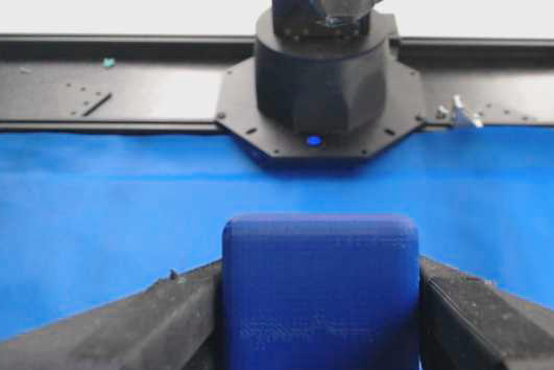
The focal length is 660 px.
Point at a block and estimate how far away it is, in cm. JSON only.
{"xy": [320, 319], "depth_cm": 14.3}
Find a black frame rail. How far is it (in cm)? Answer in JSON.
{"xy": [118, 99], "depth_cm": 69.9}
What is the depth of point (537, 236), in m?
0.553
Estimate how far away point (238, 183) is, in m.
0.596
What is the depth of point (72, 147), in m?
0.618
